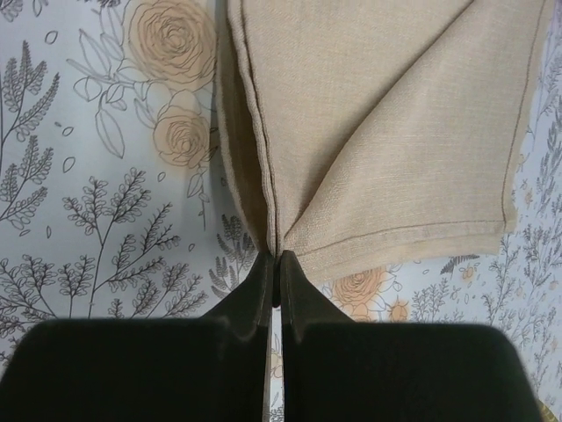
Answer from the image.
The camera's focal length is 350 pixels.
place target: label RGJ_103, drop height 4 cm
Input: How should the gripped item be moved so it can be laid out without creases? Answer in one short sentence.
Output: Lift it gently by the pinched edge, then lower it slowly so it spreads out smoothly.
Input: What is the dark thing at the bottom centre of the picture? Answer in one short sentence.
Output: It is a pair of black gripper jaws.
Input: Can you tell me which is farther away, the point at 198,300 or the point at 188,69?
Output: the point at 198,300
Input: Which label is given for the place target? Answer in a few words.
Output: Label RGJ_103
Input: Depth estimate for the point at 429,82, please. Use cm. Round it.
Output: 21 centimetres
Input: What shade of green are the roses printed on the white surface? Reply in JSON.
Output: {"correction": "The printed roses are not green", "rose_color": "pale orange"}
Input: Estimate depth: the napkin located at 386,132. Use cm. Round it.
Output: 20 centimetres
